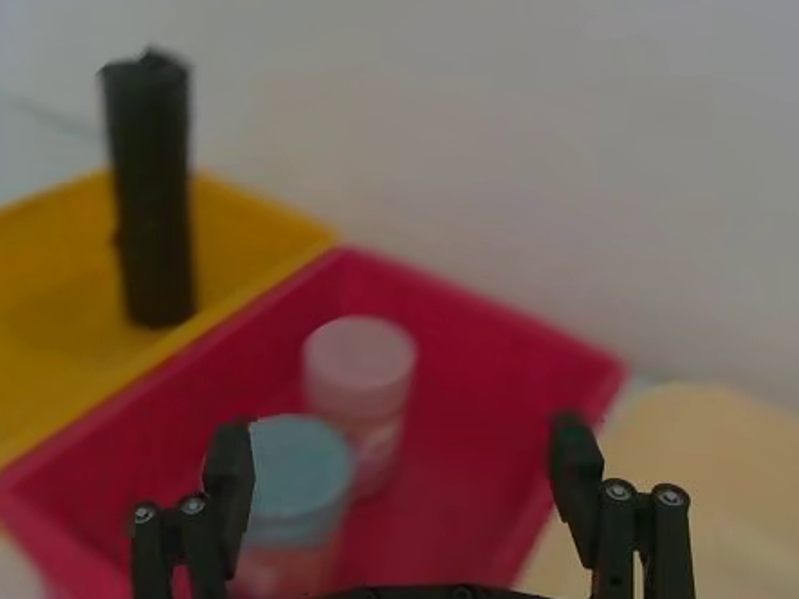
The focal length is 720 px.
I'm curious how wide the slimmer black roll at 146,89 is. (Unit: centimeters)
4.1 centimeters
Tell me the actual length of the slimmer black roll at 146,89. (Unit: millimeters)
167 millimeters
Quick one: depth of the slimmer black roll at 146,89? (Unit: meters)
0.368 meters
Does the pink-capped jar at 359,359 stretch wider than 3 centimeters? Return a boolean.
True
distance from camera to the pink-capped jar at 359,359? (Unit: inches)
12.8 inches
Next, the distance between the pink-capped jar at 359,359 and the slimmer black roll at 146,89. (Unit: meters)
0.180 meters
